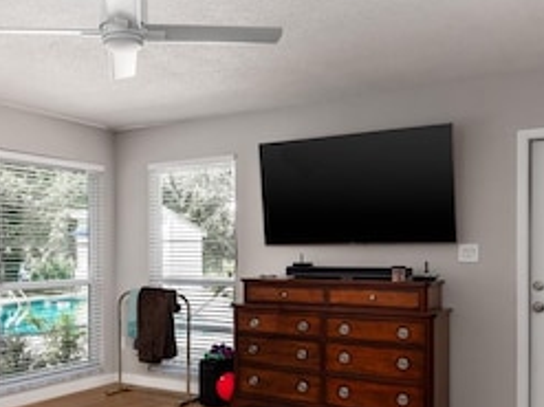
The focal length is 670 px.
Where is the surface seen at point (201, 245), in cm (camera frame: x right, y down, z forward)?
(-64, 37, 582)

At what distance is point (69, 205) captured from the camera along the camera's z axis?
5.67 metres

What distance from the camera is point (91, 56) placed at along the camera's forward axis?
149 inches

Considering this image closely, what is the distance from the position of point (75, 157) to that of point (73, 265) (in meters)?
0.96

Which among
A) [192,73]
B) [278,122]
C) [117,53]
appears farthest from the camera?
[278,122]

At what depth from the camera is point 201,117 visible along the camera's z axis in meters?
5.74

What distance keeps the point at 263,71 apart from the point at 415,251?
173 cm

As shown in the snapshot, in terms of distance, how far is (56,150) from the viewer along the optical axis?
543 cm

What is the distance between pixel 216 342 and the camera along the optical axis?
5.71m

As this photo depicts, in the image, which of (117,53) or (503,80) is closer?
(117,53)

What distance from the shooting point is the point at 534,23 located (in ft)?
12.3

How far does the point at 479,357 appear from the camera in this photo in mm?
4795

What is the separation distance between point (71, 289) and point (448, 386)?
10.1ft

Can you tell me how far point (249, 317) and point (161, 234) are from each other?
146 cm

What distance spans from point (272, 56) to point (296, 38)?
33cm

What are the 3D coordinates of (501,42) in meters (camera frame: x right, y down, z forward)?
(1.20, -0.87, 4.06)

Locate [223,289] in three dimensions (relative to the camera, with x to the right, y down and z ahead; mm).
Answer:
(-438, 741, 5718)

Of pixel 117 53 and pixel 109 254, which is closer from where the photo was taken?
pixel 117 53

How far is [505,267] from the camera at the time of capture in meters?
4.75

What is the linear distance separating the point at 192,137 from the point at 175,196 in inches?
22.1

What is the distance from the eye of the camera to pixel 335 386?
15.1 ft

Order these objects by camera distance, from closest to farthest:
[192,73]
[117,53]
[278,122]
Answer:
[117,53]
[192,73]
[278,122]

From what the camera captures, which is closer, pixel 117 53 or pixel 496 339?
pixel 117 53
